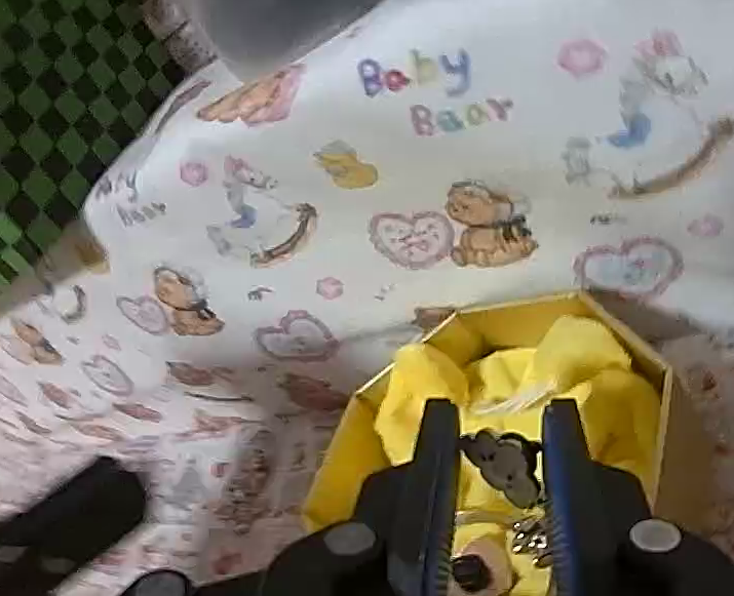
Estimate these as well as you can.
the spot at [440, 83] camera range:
6.0 in
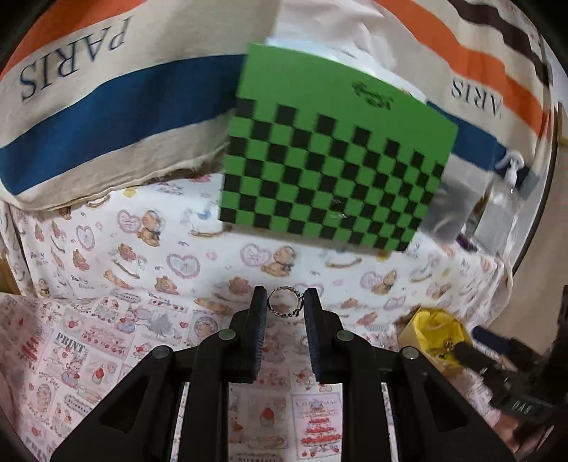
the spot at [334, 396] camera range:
7.1 in
